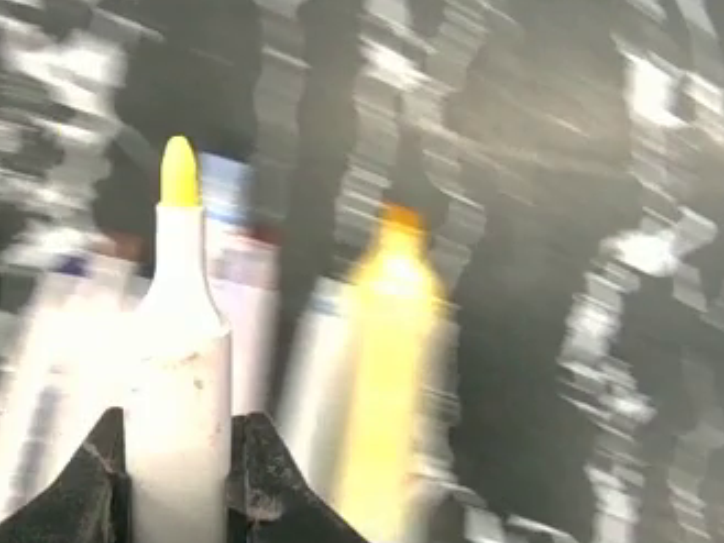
(1) What's the extra depth of point (700, 469) beyond point (119, 464) in centimetres? Reply in plain English.
Solution: Around 14.0 cm deeper.
(2) Can you tell how far point (465, 168) is from the camera in centimetres? Reply in plain English.
Solution: Maybe 25.7 cm.
(3) Which is closer to where the photo was taken from, point (549, 42) or point (179, 522)? Reply in plain English.
Solution: Closer: point (179, 522)
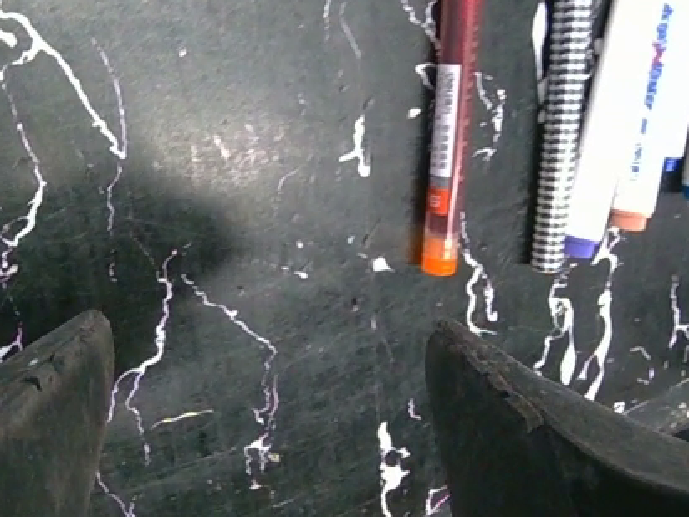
(4) What's the extra depth of point (305, 138) beyond point (76, 432) in centimetres? Reply in plain English.
Solution: Around 6.3 cm deeper.
(5) Can you tell how far point (398, 312) is from the camera in centimetres? Reply in plain English.
Solution: Maybe 21.5 cm.
(6) Which is closer to where the photo was taken from, point (408, 40) or point (636, 340)? Reply in plain English.
Solution: Closer: point (408, 40)
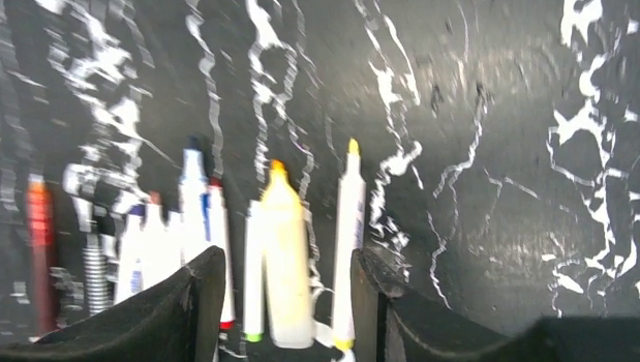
(7) What's the extra depth of point (55, 72) beyond point (374, 50) in centimetres? Reply in plain English.
Solution: Around 4.6 cm deeper.
(8) Can you tell how far point (160, 26) is from the camera in centimetres? Reply in plain English.
Solution: Maybe 25.4 cm.
(9) Which is closer to where the photo was taken from, point (132, 211) or point (501, 150)? Reply in plain English.
Solution: Closer: point (501, 150)
